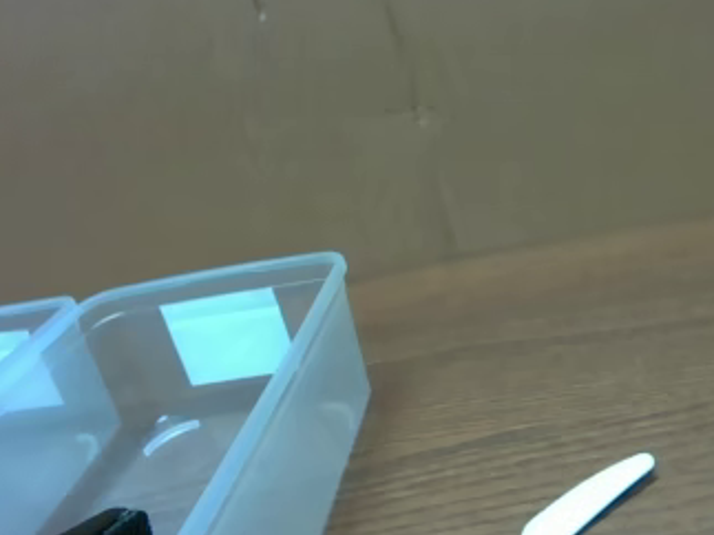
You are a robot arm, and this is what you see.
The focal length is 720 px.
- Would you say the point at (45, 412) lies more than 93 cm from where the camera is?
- Nope
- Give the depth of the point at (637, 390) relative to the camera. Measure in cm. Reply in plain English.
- Looks like 39.6 cm.
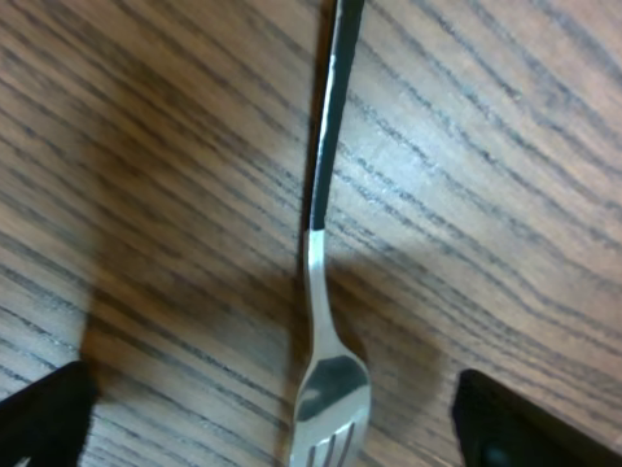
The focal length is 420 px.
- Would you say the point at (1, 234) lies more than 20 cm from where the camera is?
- Nope
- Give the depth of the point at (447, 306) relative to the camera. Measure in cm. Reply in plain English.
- Looks like 10.2 cm.
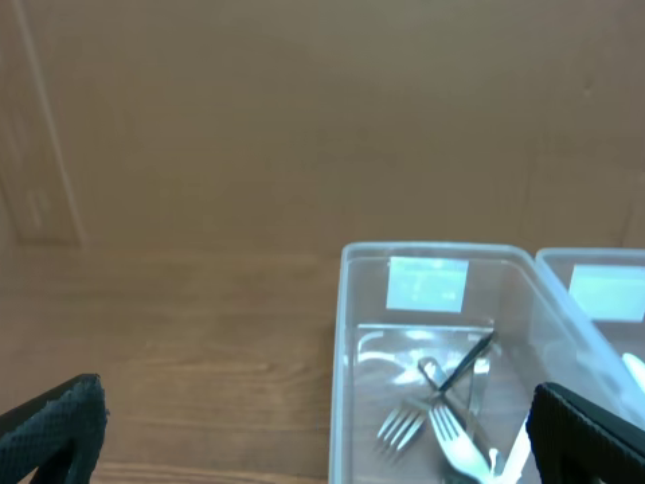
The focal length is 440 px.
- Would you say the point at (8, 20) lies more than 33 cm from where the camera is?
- Yep
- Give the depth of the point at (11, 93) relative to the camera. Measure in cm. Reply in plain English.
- Looks like 59.3 cm.
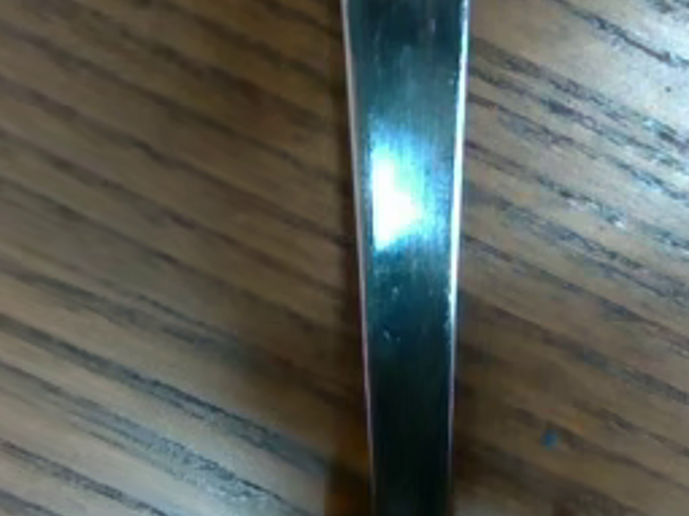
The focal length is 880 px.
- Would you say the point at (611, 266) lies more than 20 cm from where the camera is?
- Nope
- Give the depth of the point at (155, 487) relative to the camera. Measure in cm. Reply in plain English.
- Looks like 9.8 cm.
